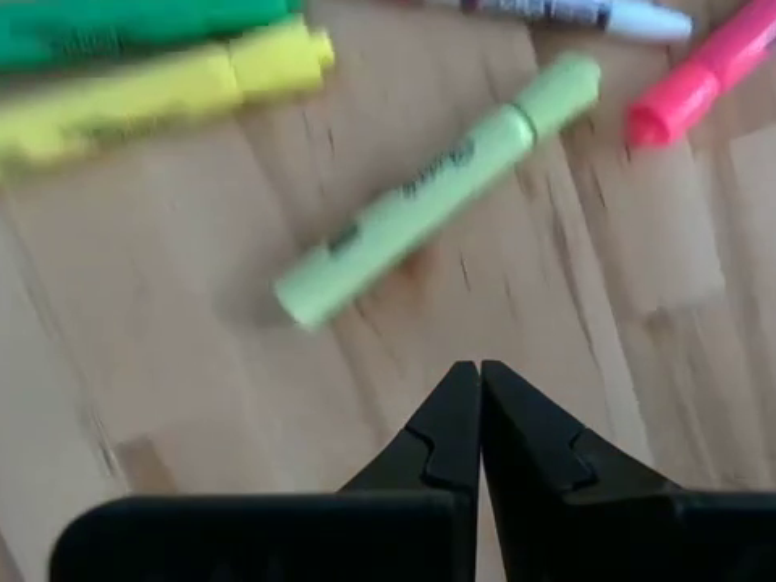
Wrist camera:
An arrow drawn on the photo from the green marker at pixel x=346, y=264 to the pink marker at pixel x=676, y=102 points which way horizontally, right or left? right
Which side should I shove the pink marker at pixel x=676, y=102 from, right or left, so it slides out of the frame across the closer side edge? left
